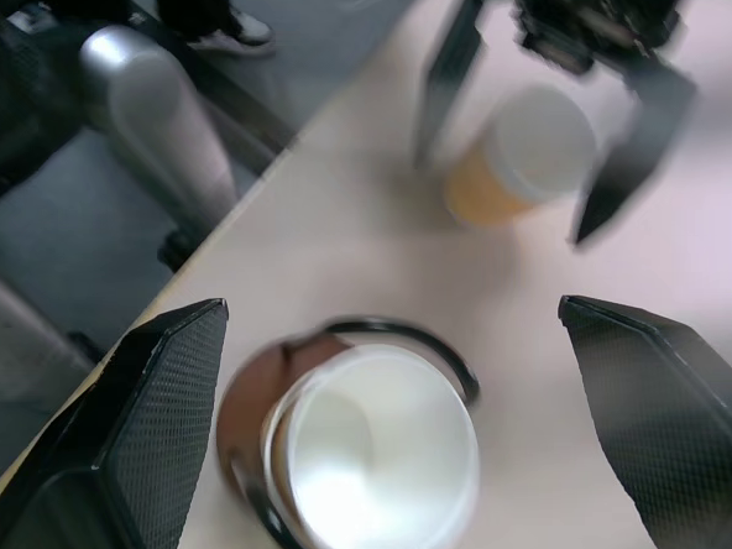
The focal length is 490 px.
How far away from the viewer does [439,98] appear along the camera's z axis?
0.226 metres

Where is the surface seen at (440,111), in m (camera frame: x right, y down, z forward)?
(0.035, -0.077, 0.230)

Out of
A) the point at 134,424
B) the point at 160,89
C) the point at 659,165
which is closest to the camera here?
the point at 134,424

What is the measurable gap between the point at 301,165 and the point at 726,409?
29.0 centimetres

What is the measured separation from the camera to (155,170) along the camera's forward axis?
0.496m

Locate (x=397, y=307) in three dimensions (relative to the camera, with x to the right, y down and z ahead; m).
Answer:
(0.020, 0.021, 0.313)

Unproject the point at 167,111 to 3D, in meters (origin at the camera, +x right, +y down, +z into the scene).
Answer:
(-0.192, -0.157, 0.458)

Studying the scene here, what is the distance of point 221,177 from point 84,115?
18.1 centimetres

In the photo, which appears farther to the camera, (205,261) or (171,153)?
(171,153)

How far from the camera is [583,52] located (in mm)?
192

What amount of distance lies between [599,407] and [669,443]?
18 millimetres

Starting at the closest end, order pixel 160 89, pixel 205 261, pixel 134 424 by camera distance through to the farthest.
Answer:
pixel 134 424 → pixel 205 261 → pixel 160 89

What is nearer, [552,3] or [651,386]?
[651,386]

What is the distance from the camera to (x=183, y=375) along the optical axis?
0.257 feet

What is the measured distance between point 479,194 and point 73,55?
0.352 metres

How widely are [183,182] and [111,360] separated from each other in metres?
0.505

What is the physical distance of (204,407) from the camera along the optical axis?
89 millimetres

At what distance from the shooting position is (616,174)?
0.182m

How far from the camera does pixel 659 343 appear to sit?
0.242 feet

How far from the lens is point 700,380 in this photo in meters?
0.067

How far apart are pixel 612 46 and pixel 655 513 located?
0.560 feet

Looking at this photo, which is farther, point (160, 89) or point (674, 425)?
point (160, 89)

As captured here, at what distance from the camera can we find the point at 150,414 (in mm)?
65
